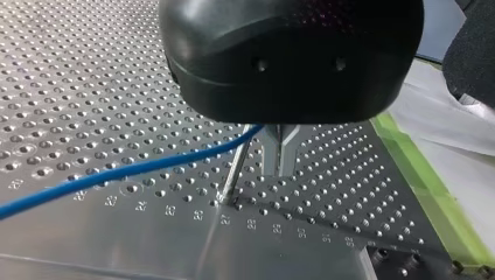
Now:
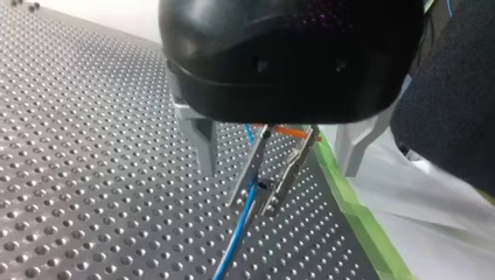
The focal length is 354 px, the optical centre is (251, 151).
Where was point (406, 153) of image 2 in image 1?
[460, 98]
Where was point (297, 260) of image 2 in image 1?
[324, 169]
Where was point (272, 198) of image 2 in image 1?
hidden
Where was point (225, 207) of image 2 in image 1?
hidden
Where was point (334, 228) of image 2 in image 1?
[368, 147]
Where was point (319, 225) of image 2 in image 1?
[351, 144]
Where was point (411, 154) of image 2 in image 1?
[465, 99]
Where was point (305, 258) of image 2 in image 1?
[333, 168]
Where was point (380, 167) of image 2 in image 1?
[426, 105]
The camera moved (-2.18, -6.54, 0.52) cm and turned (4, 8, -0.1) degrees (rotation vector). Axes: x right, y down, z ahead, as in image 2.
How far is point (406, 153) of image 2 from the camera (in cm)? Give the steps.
Same point in image 1: (460, 98)
Lens distortion: small
Corrected for the turn = (460, 98) rotated by (-4, -8, 0.1) degrees = (397, 126)
Disparity in y = 126 − 153 = -27 px
Pixels from centre = 126 − 151 = -25 px
Depth = (focal length × move down − pixels from centre × move ahead) ÷ disparity = (354 × (-6.54) − (-25) × 0.52) ÷ (-27) = (-2315.16 − (-13)) ÷ (-27) = -2302.16 ÷ (-27) = 85.3 cm
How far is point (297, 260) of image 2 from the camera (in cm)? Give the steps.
Same point in image 1: (324, 169)
Lens distortion: small
Corrected for the turn = (324, 169) rotated by (-4, -8, 0.1) degrees = (274, 193)
Disparity in y = 193 − 260 = -67 px
Pixels from centre = 193 − 151 = 42 px
Depth = (focal length × move down − pixels from centre × move ahead) ÷ disparity = (354 × (-6.54) − 42 × 0.52) ÷ (-67) = (-2315.16 − 21.84) ÷ (-67) = -2337 ÷ (-67) = 34.9 cm
